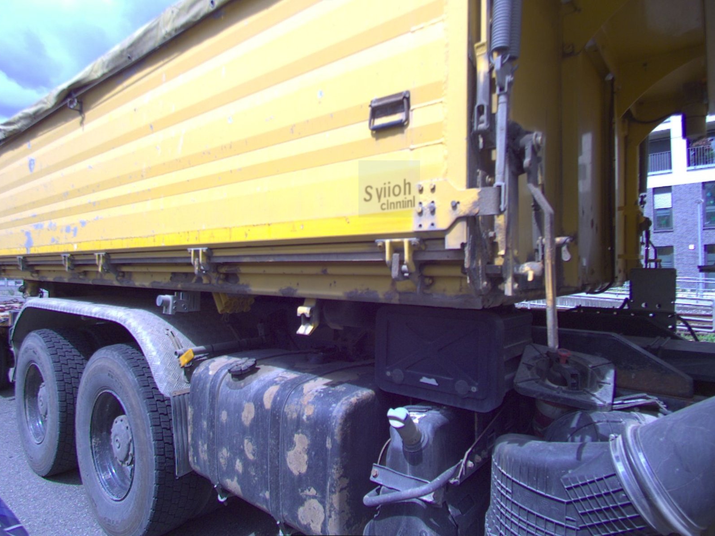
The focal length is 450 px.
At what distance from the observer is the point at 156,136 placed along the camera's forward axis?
1641 mm

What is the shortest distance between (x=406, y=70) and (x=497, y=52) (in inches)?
8.2

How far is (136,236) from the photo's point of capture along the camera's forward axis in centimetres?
209

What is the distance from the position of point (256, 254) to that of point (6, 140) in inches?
135

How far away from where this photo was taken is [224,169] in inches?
75.3

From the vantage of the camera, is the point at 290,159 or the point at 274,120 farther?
the point at 290,159

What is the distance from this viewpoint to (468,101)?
1122 mm

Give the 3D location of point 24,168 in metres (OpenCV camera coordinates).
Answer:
(-2.44, -0.71, 3.12)

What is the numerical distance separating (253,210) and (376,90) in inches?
32.0

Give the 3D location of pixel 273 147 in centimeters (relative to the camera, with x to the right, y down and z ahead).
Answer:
(-36, -50, 187)

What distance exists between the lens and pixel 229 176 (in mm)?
1898

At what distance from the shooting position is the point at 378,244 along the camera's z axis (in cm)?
152

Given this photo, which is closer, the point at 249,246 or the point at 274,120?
the point at 274,120

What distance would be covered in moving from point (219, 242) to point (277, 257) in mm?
434

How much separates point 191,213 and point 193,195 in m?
0.08

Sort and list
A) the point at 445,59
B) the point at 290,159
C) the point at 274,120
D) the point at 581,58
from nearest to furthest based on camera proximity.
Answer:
the point at 445,59, the point at 581,58, the point at 274,120, the point at 290,159

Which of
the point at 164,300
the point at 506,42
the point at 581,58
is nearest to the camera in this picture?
the point at 506,42

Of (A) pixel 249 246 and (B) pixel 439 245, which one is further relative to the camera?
(A) pixel 249 246

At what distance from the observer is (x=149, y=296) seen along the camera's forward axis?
290cm

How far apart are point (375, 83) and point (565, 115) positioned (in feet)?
1.77

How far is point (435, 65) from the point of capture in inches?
44.5

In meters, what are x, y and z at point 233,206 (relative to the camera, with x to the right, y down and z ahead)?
(-0.54, -0.26, 1.91)

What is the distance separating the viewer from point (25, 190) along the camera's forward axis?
10.3 ft
